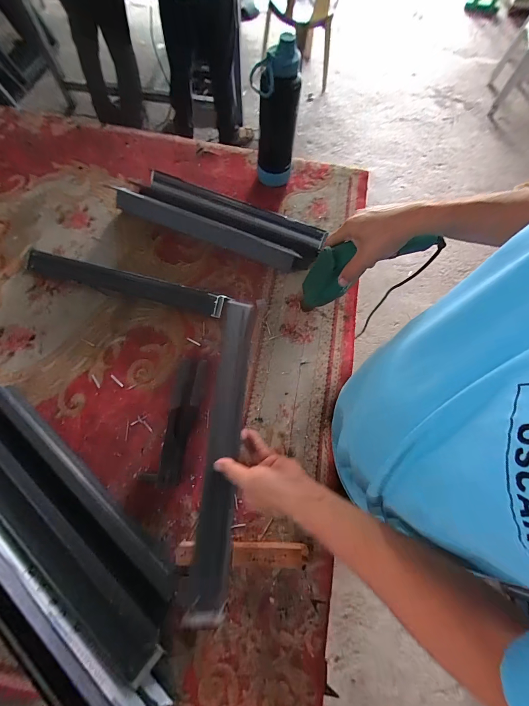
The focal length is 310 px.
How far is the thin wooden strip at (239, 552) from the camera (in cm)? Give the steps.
Edges: (175, 553), (308, 554)
Actual span ≈ 22.9 cm
Span in pixels = √((308 - 175)² + (554 - 553)²) = 133 px
Depth = focal length × actual span / span in pixels = 310 × 22.9 / 133 = 53.4 cm
